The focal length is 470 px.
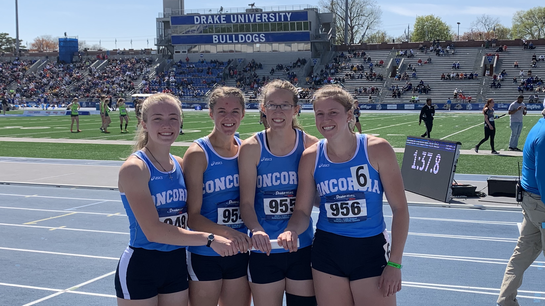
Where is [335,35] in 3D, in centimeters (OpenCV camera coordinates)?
(934, -1731, 6994)

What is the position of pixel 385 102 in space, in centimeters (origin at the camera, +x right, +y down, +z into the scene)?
(1182, -531, 4953)

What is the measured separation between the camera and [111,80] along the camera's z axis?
2518 inches

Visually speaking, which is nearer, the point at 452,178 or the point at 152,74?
the point at 452,178

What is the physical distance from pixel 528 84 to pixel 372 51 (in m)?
20.1

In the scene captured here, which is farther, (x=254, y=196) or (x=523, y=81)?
(x=523, y=81)

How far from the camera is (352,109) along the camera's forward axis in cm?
317

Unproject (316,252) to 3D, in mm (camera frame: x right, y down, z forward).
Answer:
(289, 650, 3098)

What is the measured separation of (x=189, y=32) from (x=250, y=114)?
29308 millimetres

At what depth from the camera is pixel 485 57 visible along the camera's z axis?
2130 inches

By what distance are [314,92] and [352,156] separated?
0.53m

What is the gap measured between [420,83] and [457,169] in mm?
40016

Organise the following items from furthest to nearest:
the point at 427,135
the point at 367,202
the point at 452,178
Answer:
the point at 427,135
the point at 452,178
the point at 367,202

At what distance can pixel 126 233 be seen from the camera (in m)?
7.35

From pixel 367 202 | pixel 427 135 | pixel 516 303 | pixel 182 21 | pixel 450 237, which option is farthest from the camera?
pixel 182 21

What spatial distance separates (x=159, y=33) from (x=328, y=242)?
7194cm

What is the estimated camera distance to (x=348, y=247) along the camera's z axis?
3027mm

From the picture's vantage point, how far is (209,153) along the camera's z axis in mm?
3174

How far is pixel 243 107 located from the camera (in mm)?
3385

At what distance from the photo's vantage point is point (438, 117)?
3578 centimetres

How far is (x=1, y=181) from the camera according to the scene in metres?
11.8

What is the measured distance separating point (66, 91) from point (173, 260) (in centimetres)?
6417

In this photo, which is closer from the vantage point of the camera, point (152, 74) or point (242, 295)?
point (242, 295)
